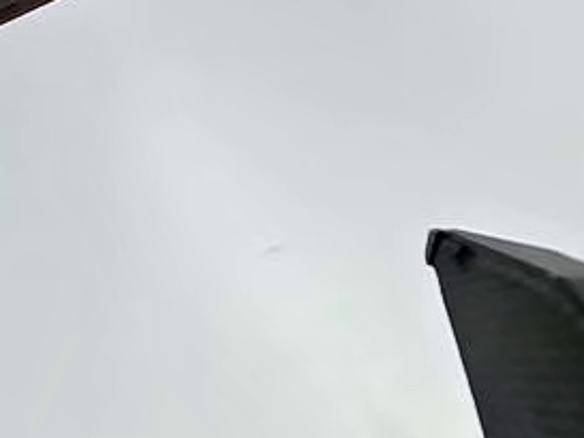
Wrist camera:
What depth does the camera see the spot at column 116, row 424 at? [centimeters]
16.9
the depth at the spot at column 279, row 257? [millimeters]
202
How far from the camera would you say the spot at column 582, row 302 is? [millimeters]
71
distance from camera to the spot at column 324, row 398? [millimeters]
161
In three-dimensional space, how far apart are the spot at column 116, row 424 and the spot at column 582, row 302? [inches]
5.2
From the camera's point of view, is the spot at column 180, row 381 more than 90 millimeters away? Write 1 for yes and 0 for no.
1
